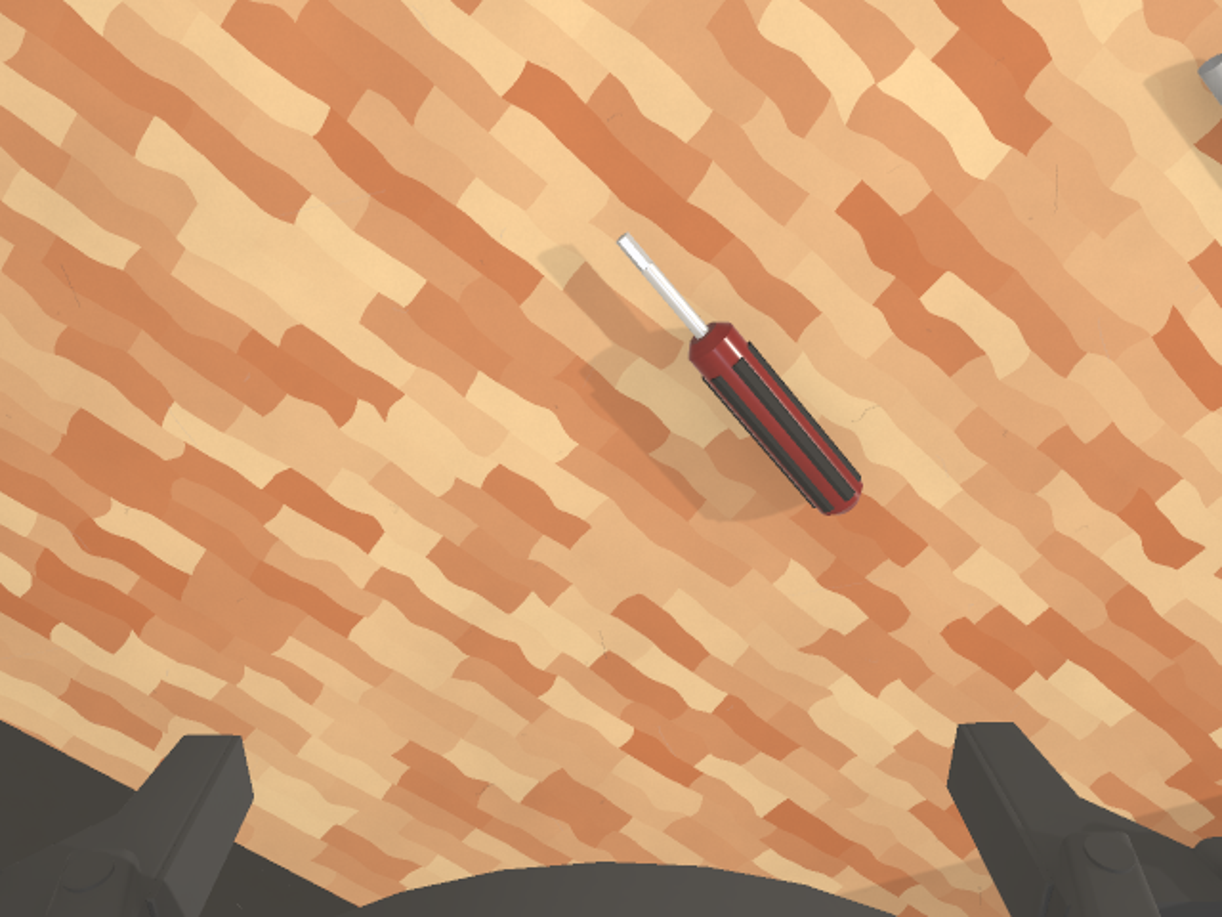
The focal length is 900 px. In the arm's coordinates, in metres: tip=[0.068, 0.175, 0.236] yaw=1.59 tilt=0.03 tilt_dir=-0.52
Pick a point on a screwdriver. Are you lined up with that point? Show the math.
Screwdriver: pixel (760, 400)
Where the gripper would land: (605, 363)
Error right in the image ≈ 0.042 m
Error up in the image ≈ -0.006 m
Image right, in the arm's axes = (cos(yaw), sin(yaw)) = (cos(1.59), sin(1.59)) = (-0.019, 1.000)
Image up, in the arm's axes = (-sin(yaw), cos(yaw)) = (-1.000, -0.019)
Move = error right × image right + error up × image up = 0.042 × (-0.019, 1.000) + (-0.006) × (-1.000, -0.019) = (0.005, 0.042) m
Target = tip + move = (0.068, 0.175) + (0.005, 0.042) = (0.073, 0.217) m
Length of the move = √(0.005² + 0.042²) = 0.042 m
Lined up (within 0.02 m)? 0.042 ≥ 0.02, so no
